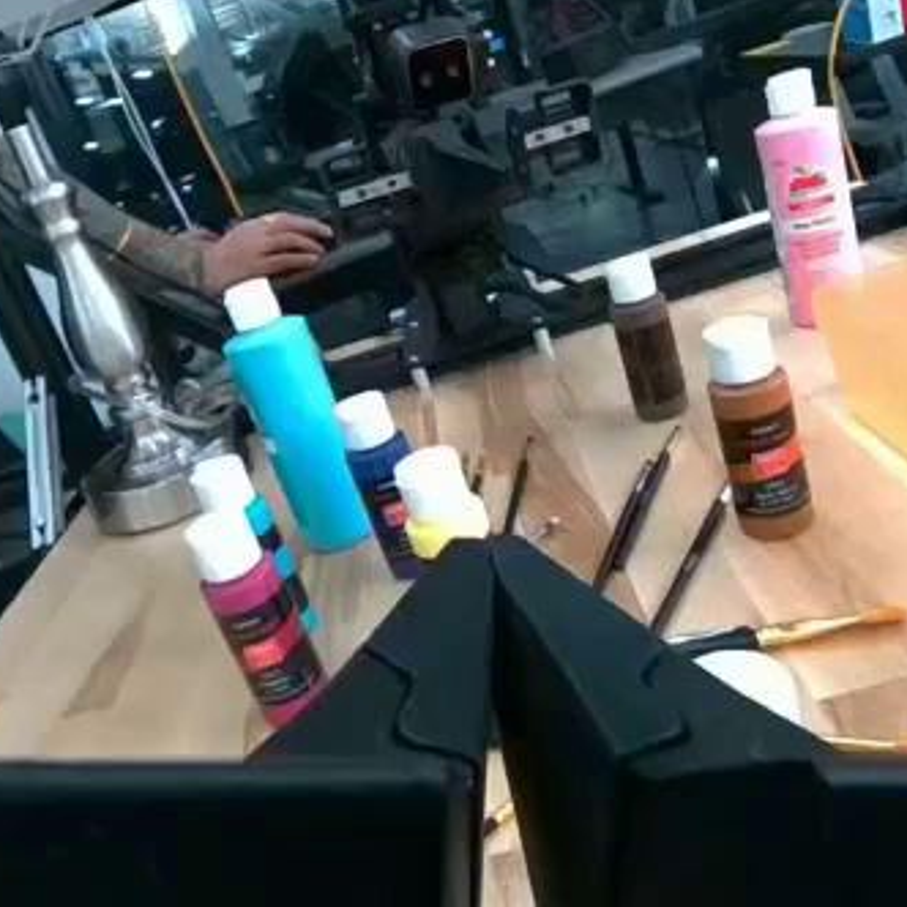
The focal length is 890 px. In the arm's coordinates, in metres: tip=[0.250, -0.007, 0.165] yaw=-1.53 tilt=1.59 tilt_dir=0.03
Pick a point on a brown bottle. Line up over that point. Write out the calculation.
Brown bottle: pixel (752, 386)
Spot straight below the gripper: below the picture
Offset right in the picture ≈ 0.107 m
Offset up in the picture ≈ 0.262 m
Picture right, in the arm's axes = (cos(yaw), sin(yaw)) = (cos(-1.53), sin(-1.53)) = (0.041, -0.999)
Picture up, in the arm's axes = (-sin(yaw), cos(yaw)) = (0.999, 0.041)
Move = offset right × picture right + offset up × picture up = 0.107 × (0.041, -0.999) + 0.262 × (0.999, 0.041) = (0.266, -0.096) m
Target = tip + move = (0.250, -0.007) + (0.266, -0.096) = (0.516, -0.103) m
Length of the move = √(0.266² + (-0.096)²) = 0.283 m
Lined up to begin with (within 0.02 m)? 0.283 ≥ 0.02, so no
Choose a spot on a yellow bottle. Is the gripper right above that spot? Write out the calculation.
Yellow bottle: pixel (446, 512)
Spot straight below the gripper: below the picture
Offset right in the picture ≈ -0.031 m
Offset up in the picture ≈ 0.225 m
Picture right, in the arm's axes = (cos(yaw), sin(yaw)) = (cos(-1.53), sin(-1.53)) = (0.041, -0.999)
Picture up, in the arm's axes = (-sin(yaw), cos(yaw)) = (0.999, 0.041)
Move = offset right × picture right + offset up × picture up = -0.031 × (0.041, -0.999) + 0.225 × (0.999, 0.041) = (0.224, 0.040) m
Target = tip + move = (0.250, -0.007) + (0.224, 0.040) = (0.474, 0.033) m
Length of the move = √(0.224² + 0.040²) = 0.228 m
Lined up (within 0.02 m)? 0.228 ≥ 0.02, so no
